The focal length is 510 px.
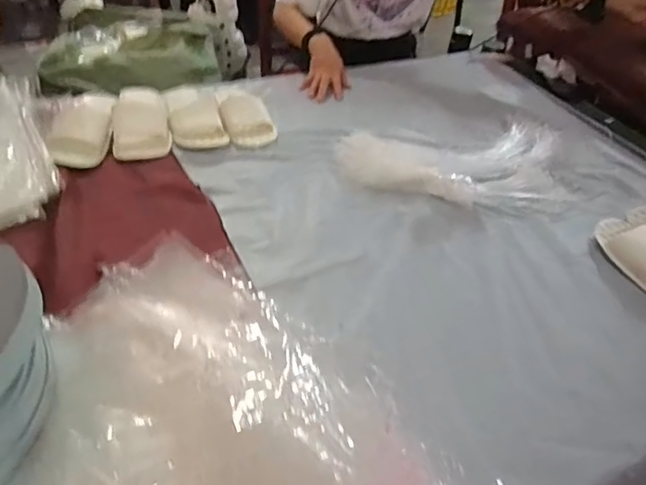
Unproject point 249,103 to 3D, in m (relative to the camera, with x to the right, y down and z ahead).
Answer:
(-0.140, -0.264, 0.971)

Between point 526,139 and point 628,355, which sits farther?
point 526,139

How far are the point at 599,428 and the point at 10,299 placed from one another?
0.644 meters

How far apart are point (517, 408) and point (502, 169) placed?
1.439 ft

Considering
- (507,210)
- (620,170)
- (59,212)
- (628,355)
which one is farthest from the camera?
(620,170)

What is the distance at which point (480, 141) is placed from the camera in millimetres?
965

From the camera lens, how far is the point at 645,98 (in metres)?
1.009

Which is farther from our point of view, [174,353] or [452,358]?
[452,358]

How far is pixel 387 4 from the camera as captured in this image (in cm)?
119.0

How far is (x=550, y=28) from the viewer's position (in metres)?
1.186

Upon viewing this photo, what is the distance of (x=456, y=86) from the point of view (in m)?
1.128

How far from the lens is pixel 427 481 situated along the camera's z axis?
493 millimetres

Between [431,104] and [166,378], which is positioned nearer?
[166,378]

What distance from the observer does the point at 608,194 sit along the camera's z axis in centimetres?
88.2

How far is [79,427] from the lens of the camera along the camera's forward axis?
0.492 meters

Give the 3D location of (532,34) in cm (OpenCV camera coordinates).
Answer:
(50.5, -50.2, 123.4)

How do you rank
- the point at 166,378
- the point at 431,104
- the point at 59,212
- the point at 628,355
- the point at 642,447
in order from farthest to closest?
the point at 431,104
the point at 59,212
the point at 628,355
the point at 642,447
the point at 166,378

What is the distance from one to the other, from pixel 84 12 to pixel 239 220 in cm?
95.3

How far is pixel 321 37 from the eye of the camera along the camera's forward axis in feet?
3.548

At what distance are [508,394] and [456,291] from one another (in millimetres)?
150

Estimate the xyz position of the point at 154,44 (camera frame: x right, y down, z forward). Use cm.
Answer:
(-40.2, -47.0, 121.8)

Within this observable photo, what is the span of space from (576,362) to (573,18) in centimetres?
87.2

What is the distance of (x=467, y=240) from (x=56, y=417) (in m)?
0.571
